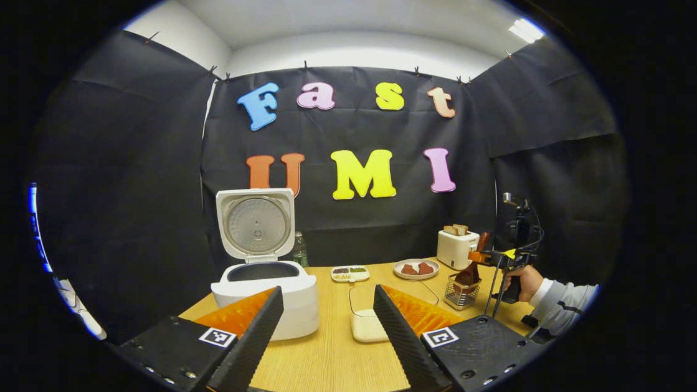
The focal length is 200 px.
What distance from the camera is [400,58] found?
44.62 inches

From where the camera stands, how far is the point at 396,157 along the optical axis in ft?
3.493

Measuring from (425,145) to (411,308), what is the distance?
1106 mm

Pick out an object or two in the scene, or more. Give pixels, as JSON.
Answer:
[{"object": "wire chopstick holder", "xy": [460, 291]}, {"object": "table", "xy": [324, 361]}]

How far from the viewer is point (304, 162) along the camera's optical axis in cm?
101.3

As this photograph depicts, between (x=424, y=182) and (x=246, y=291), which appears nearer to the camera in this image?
(x=246, y=291)

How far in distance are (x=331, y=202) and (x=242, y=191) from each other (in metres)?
0.567

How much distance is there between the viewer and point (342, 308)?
0.503 m

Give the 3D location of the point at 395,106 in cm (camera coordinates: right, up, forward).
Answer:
(29.0, 61.3, 106.5)

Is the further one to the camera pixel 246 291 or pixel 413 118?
pixel 413 118

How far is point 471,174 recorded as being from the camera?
0.976 meters

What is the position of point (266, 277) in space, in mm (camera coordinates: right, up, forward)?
(-246, -277, 518)

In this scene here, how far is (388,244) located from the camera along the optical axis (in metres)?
1.033

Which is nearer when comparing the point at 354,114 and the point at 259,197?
the point at 259,197

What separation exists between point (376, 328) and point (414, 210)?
78.2cm

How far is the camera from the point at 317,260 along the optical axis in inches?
38.88

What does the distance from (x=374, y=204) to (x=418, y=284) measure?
53.3 centimetres

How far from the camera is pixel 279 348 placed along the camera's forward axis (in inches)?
11.54
